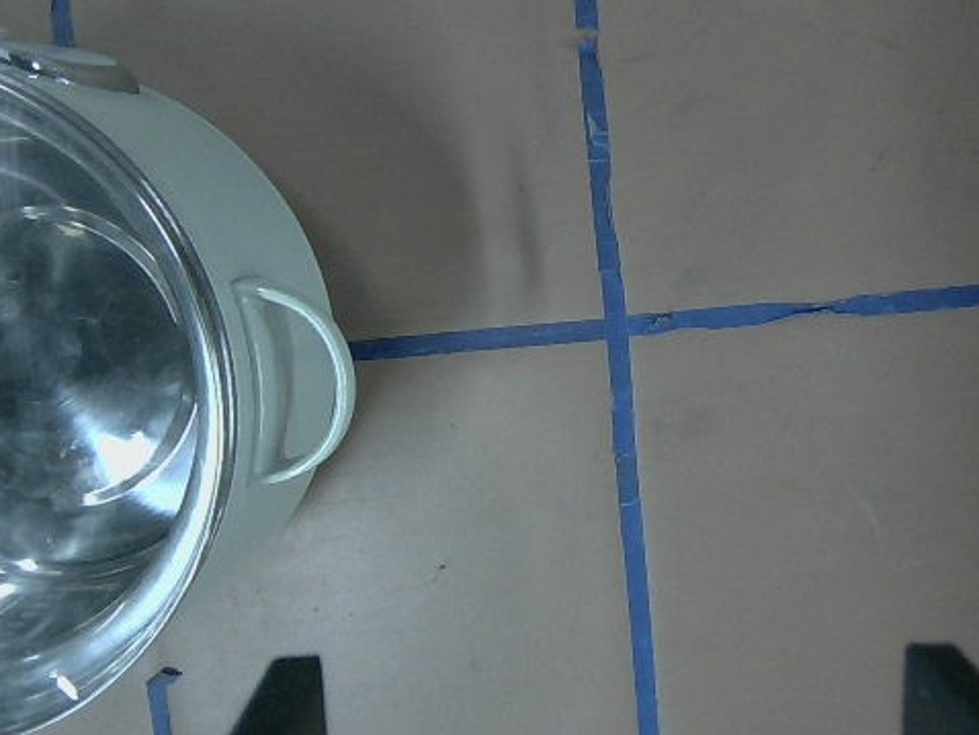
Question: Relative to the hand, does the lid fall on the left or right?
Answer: Left

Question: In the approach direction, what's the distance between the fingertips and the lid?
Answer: 25.2 cm

